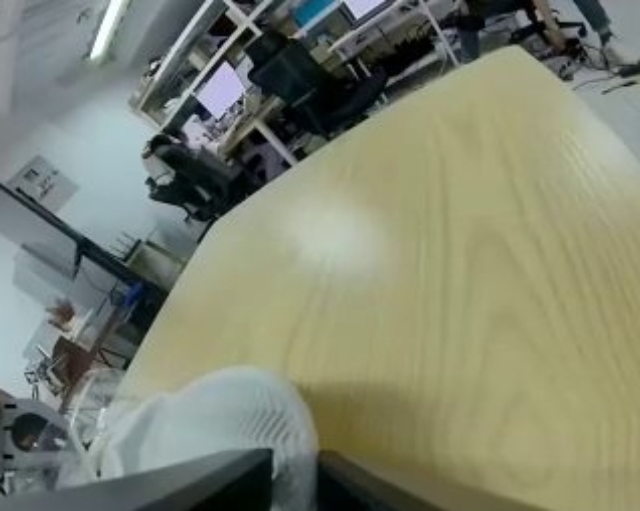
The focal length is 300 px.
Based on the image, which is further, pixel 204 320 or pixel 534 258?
pixel 204 320

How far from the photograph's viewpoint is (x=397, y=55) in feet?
8.59

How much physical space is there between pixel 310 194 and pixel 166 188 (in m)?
2.63

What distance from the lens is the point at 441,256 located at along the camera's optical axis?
0.17 meters

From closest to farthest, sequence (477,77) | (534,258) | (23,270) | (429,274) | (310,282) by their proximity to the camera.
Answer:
(534,258)
(429,274)
(310,282)
(477,77)
(23,270)

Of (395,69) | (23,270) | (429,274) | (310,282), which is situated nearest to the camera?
(429,274)

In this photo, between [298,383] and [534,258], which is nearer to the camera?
[534,258]

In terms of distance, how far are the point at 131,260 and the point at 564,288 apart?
313.3cm

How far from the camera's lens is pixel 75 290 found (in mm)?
1924

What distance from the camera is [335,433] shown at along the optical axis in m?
0.13

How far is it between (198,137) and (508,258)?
2.90 meters

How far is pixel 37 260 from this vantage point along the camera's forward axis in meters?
1.79

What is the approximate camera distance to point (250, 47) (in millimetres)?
1885

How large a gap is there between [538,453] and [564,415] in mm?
16

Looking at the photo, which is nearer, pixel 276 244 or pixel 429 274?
pixel 429 274

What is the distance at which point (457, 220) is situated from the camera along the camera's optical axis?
17.8 cm

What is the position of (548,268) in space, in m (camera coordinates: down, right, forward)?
(0.003, 0.102, 0.120)

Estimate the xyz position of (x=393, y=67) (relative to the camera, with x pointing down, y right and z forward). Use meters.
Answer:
(-1.779, 0.693, 2.678)

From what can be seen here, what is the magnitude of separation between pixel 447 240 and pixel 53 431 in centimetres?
47.7

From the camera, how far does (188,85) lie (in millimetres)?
3792

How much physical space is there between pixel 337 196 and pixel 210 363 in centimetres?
20.8

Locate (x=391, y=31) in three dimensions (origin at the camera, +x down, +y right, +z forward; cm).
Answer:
(-203.6, 65.2, 247.6)

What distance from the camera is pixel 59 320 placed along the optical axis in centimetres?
159.7
